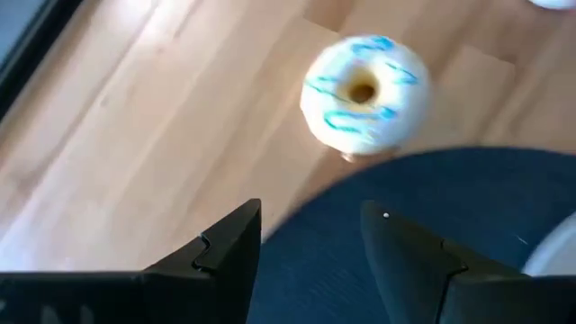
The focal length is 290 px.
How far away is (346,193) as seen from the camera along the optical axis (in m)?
0.209

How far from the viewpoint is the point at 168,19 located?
285 mm

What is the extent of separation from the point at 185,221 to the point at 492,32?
273 mm

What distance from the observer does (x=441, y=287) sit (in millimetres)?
61

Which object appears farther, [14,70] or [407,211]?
[14,70]

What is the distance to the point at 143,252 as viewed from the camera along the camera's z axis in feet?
0.797

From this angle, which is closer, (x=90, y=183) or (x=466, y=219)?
(x=466, y=219)

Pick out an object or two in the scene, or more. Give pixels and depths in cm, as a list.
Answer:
- white donut (364,90): 20.3 cm

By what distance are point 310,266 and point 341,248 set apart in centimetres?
2.6

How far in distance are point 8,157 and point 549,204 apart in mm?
472

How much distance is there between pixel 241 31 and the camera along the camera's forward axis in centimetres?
26.1

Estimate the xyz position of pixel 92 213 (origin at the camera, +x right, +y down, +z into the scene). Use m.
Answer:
(-0.181, 0.044, 0.263)

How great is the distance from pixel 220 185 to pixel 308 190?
0.240 feet

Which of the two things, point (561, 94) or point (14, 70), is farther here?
point (14, 70)

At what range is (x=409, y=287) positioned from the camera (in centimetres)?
7.3

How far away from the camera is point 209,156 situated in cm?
24.5

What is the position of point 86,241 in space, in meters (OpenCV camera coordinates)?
(-0.183, 0.069, 0.259)

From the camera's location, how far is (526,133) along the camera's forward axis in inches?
7.48
